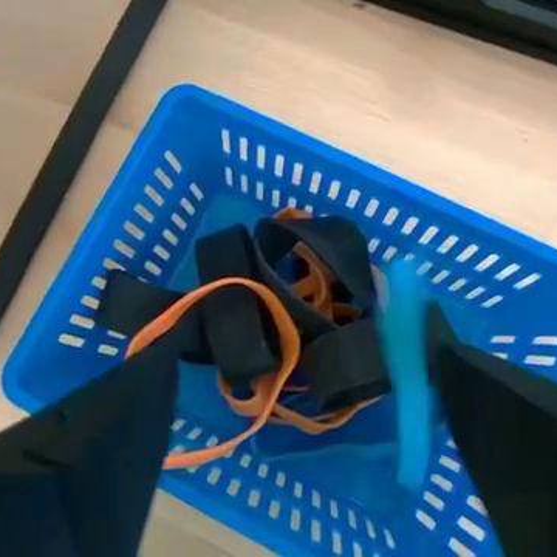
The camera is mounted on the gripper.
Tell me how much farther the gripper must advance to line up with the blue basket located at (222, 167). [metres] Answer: 0.104 metres
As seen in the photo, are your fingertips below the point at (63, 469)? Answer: No
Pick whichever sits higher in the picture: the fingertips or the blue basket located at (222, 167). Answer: The blue basket located at (222, 167)
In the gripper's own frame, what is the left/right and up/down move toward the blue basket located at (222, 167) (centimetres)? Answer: Left by 2.8 centimetres; up by 2.6 centimetres
